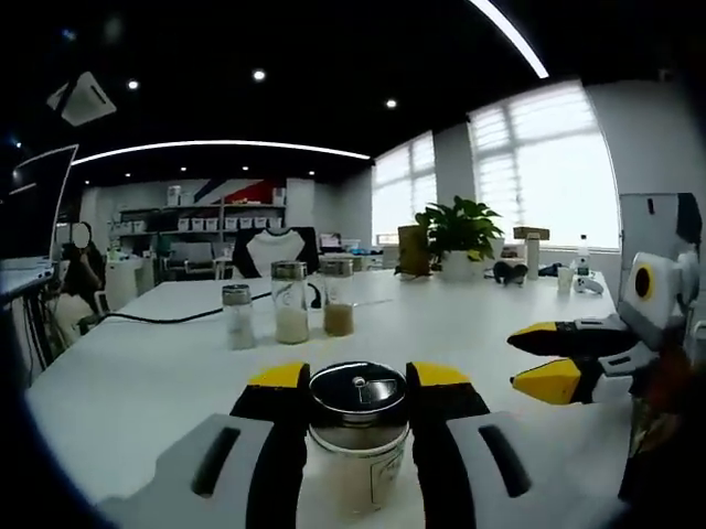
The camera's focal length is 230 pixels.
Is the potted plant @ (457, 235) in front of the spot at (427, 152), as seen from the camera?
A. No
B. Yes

B. Yes

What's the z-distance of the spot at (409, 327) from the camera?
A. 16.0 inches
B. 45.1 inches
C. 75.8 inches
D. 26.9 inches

A. 16.0 inches

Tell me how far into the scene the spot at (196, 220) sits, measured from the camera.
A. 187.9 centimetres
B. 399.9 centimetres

B. 399.9 centimetres

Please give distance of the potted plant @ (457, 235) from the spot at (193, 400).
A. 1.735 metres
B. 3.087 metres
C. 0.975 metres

C. 0.975 metres

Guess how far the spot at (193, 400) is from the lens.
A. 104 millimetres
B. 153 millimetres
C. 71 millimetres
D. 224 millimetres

B. 153 millimetres

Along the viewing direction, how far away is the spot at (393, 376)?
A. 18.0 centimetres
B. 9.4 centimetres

B. 9.4 centimetres

